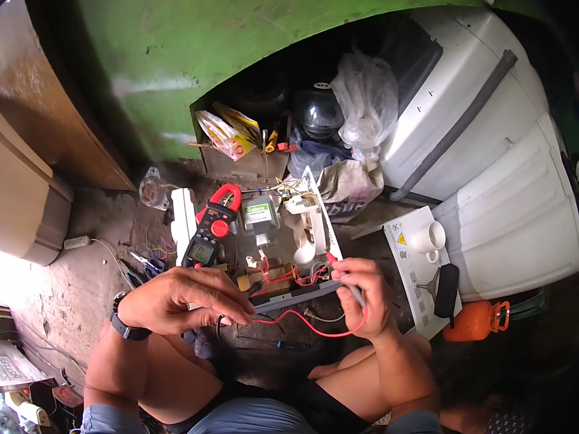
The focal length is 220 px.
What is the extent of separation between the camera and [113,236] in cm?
74.0

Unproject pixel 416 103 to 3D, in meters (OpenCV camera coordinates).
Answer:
(0.399, -0.339, 0.534)

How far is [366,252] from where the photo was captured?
3.000 ft

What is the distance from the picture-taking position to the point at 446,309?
1.960ft

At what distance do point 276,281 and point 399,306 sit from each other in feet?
2.555

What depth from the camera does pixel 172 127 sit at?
1.981 feet

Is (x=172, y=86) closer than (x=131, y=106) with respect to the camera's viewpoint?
Yes

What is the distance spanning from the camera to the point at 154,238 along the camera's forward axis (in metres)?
0.772

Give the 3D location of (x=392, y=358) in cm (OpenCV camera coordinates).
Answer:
(18.0, 23.6, 28.9)

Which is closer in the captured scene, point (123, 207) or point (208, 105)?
point (208, 105)

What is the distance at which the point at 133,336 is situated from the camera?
0.643 ft

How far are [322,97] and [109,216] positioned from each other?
101.9cm

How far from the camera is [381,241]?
0.960 meters

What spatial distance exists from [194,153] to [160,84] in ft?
1.046

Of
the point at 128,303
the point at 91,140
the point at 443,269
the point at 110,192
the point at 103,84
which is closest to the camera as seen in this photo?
the point at 128,303

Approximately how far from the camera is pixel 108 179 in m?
0.698

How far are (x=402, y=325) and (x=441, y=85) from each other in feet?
3.123

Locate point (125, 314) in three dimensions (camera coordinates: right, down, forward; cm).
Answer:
(-19.1, 12.0, 19.3)

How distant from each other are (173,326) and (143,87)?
0.596 meters

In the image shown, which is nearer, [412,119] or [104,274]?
[412,119]

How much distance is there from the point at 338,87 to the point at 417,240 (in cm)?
57.2

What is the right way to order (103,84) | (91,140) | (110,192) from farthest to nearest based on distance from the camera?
(110,192) → (91,140) → (103,84)

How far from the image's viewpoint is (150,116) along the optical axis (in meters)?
0.547
